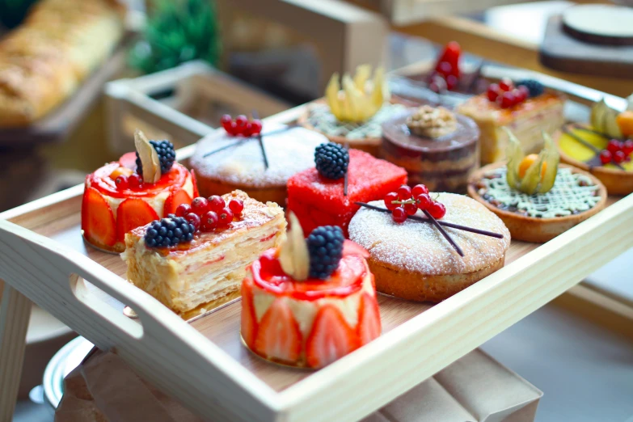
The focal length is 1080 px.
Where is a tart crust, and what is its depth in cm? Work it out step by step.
Pixel: (533, 222)
Endpoints: (468, 193), (601, 209)
Apparent size = √((601 − 468)² + (209 − 193)²) = 134 px
Physical size ≈ 7.8 cm
Depth = focal length × physical size / apparent size = 1080 × 7.8 / 134 = 62.9 cm
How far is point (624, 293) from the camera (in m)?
0.766
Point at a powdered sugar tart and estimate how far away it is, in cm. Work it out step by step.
Pixel: (428, 251)
Endpoints: (351, 239), (509, 244)
Apparent size = √((509 − 351)² + (244 − 239)²) = 158 px
Physical size ≈ 8.4 cm
Depth = focal length × physical size / apparent size = 1080 × 8.4 / 158 = 57.4 cm
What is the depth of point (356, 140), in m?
0.708
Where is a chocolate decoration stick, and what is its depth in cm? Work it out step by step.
Pixel: (440, 221)
Endpoints: (356, 204), (503, 238)
Apparent size = √((503 − 356)² + (238 − 204)²) = 151 px
Physical size ≈ 8.0 cm
Depth = focal length × physical size / apparent size = 1080 × 8.0 / 151 = 57.2 cm
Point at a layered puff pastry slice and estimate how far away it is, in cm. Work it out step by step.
Pixel: (204, 259)
Endpoints: (137, 286), (284, 223)
Apparent size = √((284 − 137)² + (286 − 223)²) = 160 px
Physical size ≈ 8.3 cm
Depth = focal length × physical size / apparent size = 1080 × 8.3 / 160 = 56.0 cm
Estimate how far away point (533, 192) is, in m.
0.650
